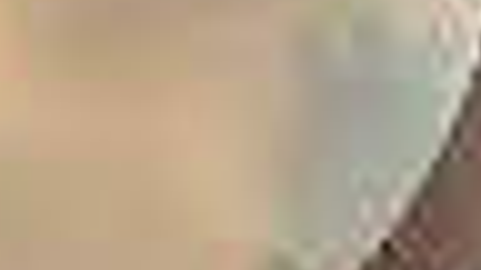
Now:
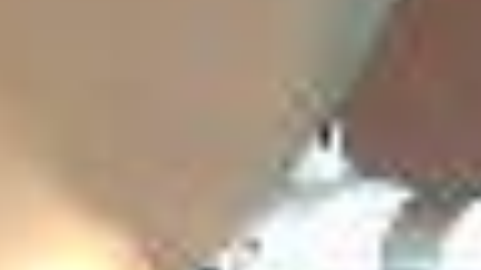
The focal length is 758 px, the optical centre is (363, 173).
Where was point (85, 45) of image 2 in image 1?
[106, 229]
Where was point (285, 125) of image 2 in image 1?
out of view
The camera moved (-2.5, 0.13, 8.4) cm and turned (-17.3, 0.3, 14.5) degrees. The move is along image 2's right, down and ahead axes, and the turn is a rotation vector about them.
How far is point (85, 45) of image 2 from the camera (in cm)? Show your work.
Match in image 1: (106, 229)
Lens distortion: too large to triangulate
Depth ~ 33.4 cm
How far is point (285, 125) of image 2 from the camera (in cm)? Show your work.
Match in image 1: out of view, so can't triangulate
Depth ~ 42.9 cm
